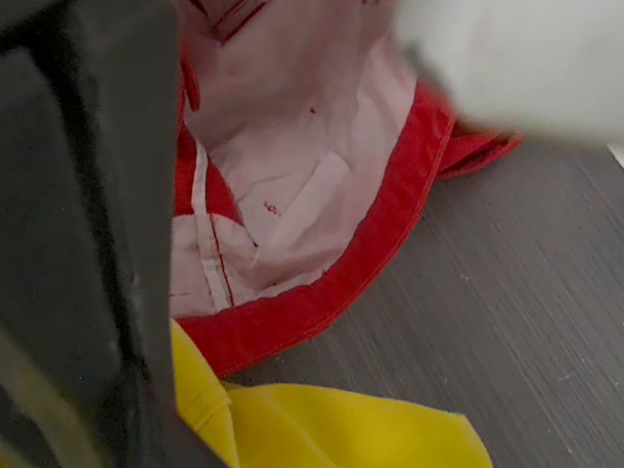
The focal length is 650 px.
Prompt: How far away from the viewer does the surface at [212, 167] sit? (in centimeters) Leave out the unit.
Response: 35.1

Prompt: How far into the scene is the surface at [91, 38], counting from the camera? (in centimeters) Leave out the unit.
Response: 7.7

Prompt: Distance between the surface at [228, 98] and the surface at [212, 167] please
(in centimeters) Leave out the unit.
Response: 4.3

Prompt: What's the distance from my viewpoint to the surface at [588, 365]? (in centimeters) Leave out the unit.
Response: 42.4

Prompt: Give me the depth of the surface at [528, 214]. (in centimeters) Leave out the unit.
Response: 48.8

